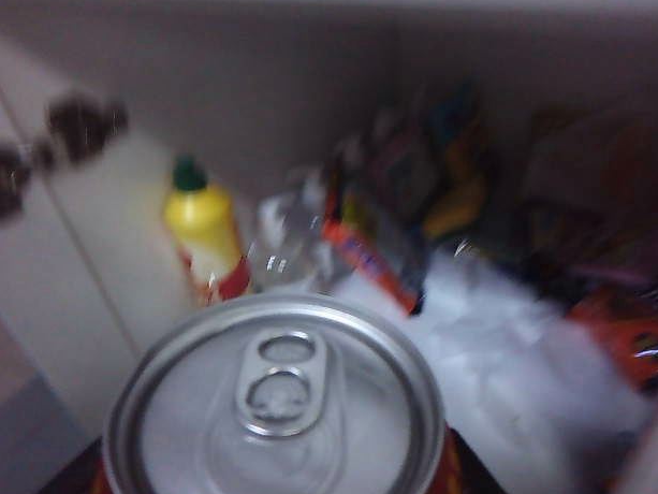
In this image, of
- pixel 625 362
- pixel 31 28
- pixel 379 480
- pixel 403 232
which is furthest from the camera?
pixel 403 232

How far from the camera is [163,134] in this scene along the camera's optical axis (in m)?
0.42

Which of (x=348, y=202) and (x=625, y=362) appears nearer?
(x=625, y=362)

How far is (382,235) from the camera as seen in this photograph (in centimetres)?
56.4

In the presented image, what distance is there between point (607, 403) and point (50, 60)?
20.10 inches

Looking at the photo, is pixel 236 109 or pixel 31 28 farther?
pixel 236 109

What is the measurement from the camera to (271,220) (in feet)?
1.71

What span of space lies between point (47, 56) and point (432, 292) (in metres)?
0.45

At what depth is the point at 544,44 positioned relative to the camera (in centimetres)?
65.7

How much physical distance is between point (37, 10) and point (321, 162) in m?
0.38

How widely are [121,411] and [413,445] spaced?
0.05m

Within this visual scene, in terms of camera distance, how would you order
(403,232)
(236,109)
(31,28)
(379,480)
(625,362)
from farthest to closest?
(403,232)
(236,109)
(625,362)
(31,28)
(379,480)

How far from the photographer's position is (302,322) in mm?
96

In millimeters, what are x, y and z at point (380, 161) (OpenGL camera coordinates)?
(66, 110, -629)

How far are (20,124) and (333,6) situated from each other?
39.6 centimetres

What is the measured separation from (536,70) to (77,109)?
1.934 feet

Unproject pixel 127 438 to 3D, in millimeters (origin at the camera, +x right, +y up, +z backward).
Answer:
(-36, -34, -88)

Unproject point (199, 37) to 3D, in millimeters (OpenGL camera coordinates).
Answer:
(-114, 185, -432)

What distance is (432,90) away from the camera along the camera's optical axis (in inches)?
30.57

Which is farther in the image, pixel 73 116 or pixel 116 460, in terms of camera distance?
pixel 73 116

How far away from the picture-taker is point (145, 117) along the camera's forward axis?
40.5 centimetres

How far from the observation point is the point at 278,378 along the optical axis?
85 millimetres

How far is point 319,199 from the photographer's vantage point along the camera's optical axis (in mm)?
577
